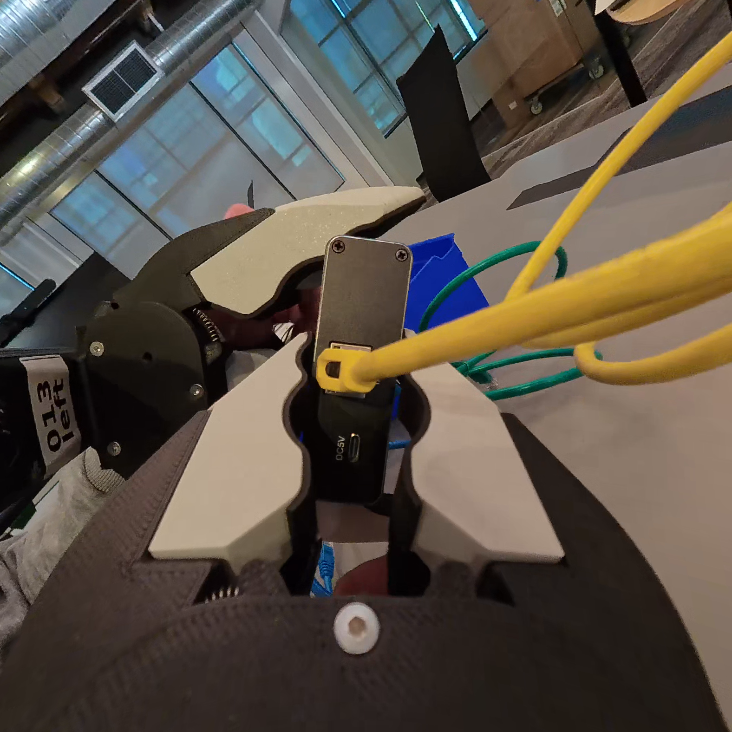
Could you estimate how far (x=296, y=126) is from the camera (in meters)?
4.941

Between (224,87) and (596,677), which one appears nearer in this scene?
(596,677)

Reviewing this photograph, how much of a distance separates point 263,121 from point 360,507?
5761 mm

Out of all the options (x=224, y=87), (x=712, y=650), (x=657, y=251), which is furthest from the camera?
(x=224, y=87)

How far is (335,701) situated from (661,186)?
51.3 cm

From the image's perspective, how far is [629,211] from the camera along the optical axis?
40.3 centimetres

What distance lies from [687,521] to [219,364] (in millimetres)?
235

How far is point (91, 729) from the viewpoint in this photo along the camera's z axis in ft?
0.129

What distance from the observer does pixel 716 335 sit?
8.2cm

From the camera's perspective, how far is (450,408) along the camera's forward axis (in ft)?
0.313

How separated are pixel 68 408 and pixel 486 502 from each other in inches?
5.82

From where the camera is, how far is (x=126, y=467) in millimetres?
149

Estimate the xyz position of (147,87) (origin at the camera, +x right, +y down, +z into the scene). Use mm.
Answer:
(-2131, -2691, 3607)

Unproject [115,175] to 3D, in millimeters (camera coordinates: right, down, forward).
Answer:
(-2858, -2150, 4201)

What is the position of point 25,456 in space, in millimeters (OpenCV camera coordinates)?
(-100, 27, 106)

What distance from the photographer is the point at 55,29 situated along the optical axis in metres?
2.446

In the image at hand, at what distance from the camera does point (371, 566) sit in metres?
0.265

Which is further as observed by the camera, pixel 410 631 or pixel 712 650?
pixel 712 650

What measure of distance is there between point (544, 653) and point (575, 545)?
0.022 meters

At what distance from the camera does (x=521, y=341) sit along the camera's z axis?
53mm

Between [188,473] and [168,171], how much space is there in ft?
17.826

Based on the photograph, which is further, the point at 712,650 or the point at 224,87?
the point at 224,87

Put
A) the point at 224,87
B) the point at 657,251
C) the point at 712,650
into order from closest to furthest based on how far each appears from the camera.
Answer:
the point at 657,251 → the point at 712,650 → the point at 224,87
